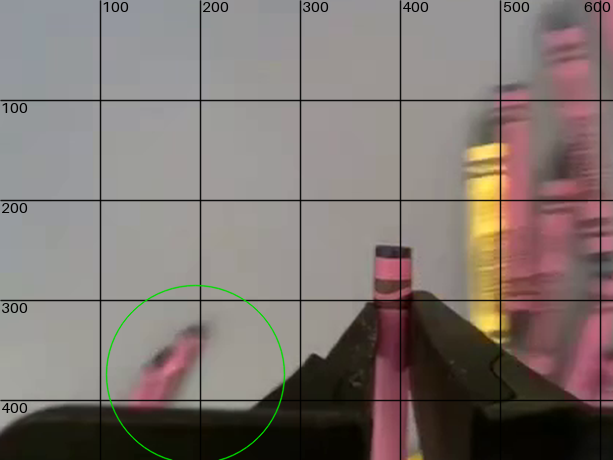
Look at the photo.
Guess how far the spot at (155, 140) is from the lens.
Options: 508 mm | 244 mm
244 mm
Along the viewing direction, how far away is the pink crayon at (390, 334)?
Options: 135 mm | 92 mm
92 mm
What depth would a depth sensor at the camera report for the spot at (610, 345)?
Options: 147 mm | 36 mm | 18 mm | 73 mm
147 mm
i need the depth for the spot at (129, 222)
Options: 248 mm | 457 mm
248 mm
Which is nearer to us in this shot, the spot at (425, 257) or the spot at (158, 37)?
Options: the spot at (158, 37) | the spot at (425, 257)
the spot at (425, 257)
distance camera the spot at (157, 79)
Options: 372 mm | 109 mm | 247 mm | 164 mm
247 mm
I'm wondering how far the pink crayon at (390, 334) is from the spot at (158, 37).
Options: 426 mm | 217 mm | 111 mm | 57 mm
217 mm
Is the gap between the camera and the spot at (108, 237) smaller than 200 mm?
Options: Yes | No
No
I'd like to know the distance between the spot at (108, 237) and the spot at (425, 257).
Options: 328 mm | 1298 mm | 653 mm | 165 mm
165 mm
